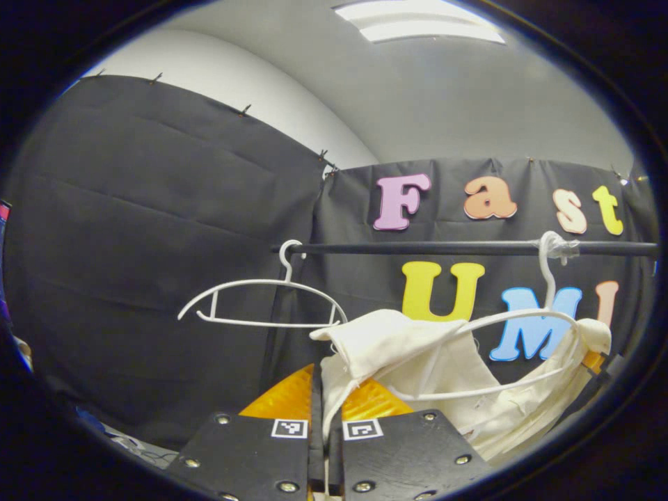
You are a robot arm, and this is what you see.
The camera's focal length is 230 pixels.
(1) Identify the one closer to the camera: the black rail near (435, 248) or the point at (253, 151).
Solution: black rail near (435, 248)
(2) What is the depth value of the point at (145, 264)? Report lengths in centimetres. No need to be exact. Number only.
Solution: 60
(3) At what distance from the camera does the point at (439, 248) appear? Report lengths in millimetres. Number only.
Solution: 257
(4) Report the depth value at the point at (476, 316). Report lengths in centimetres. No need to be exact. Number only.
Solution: 67
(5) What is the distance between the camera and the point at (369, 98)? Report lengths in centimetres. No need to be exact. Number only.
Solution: 178
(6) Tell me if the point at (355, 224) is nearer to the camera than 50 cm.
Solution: no
